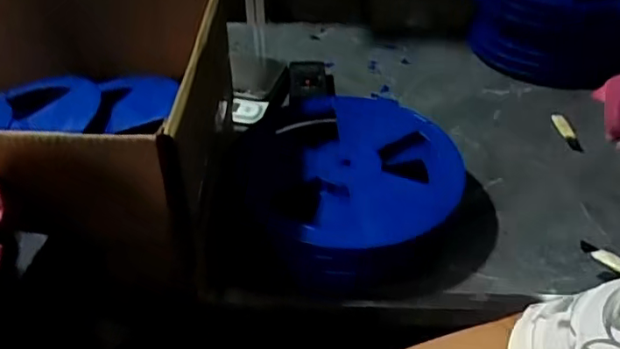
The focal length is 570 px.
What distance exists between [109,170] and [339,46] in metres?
0.806

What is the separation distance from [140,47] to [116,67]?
0.062 metres

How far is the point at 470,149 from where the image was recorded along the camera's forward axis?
968mm

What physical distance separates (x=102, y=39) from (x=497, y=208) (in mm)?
662

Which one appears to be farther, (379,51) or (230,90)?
(379,51)

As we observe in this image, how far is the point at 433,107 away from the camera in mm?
1074

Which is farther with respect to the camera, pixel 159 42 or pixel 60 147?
pixel 159 42

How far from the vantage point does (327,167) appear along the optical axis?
2.654 ft

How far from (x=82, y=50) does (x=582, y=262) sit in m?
0.809

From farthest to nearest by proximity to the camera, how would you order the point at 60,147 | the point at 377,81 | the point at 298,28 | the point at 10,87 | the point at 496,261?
the point at 298,28, the point at 377,81, the point at 10,87, the point at 496,261, the point at 60,147

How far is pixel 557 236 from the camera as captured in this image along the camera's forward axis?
81.1 centimetres

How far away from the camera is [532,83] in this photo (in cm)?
114.6

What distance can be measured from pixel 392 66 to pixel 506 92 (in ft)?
0.760

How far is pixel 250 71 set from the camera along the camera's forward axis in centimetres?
113.4

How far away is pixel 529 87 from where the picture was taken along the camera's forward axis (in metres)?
1.127

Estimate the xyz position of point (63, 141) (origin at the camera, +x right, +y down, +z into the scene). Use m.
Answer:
(-0.233, -0.031, 0.540)

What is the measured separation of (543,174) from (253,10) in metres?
1.956

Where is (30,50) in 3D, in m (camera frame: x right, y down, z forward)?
(-0.452, -0.200, 0.923)

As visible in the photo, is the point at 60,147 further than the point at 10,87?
No

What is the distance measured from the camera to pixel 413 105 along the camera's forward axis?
1.101 m

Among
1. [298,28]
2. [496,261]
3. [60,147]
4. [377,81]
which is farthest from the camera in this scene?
[298,28]

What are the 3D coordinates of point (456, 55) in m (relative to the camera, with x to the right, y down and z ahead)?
(0.302, -0.244, 1.177)

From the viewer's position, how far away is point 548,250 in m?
0.790
